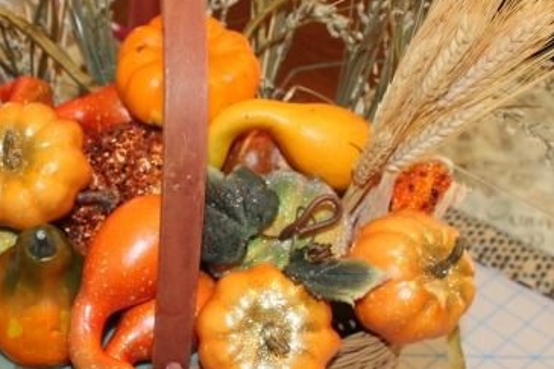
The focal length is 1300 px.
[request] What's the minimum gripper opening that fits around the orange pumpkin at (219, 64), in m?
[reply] About 0.094 metres.
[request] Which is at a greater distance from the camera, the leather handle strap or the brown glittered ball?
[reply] The brown glittered ball sits farther back.
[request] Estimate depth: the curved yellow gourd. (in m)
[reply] Approximately 0.816 metres.
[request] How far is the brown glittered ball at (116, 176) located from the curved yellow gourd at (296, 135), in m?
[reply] Looks like 0.126 metres.
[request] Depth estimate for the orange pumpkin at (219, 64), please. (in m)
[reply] Looks like 0.843 metres.
